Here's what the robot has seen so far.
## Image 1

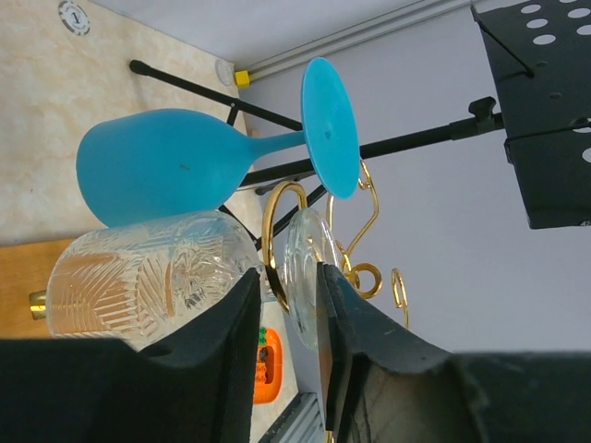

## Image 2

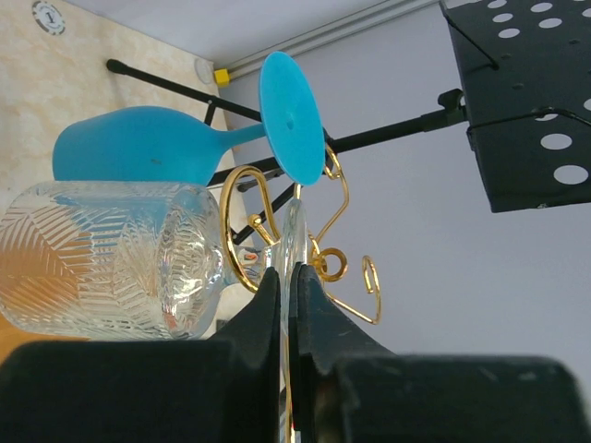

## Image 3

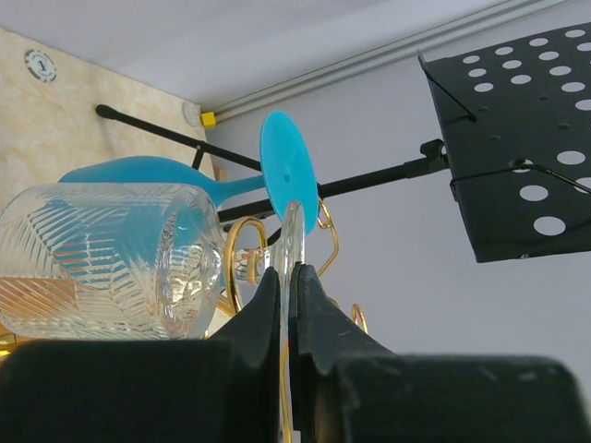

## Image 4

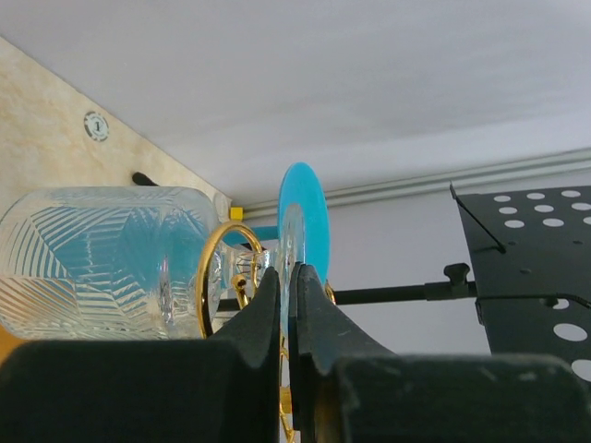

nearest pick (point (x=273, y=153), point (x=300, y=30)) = Point (x=300, y=30).
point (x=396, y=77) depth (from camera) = 0.524 metres.
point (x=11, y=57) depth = 0.432 metres.
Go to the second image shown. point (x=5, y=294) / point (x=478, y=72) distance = 0.470 metres.
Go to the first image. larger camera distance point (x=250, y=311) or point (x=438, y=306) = Point (x=438, y=306).
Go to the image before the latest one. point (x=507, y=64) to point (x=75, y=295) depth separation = 0.402 metres.
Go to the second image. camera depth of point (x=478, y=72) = 0.440 metres.
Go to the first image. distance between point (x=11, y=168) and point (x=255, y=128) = 0.558 metres.
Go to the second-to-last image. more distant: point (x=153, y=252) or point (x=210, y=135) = Point (x=210, y=135).
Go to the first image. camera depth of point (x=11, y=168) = 0.390 metres.
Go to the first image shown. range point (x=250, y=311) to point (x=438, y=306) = 0.744 metres.
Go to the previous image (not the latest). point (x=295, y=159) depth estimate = 0.249 metres.
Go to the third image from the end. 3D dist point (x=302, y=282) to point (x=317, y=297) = 0.014 metres.
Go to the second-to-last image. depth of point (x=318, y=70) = 0.806 metres.
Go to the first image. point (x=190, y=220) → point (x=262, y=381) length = 0.575 metres.
